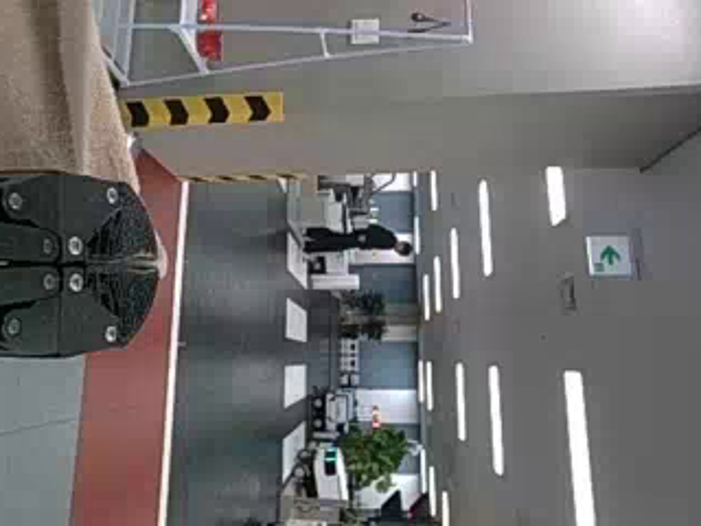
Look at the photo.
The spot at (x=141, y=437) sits 243.9 centimetres from the camera.
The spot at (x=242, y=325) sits 438.9 centimetres from the camera.
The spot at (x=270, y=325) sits 550.7 centimetres from the camera.
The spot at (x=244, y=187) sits 448.5 centimetres from the camera.
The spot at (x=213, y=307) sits 360.7 centimetres from the camera.
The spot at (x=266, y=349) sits 532.3 centimetres from the camera.
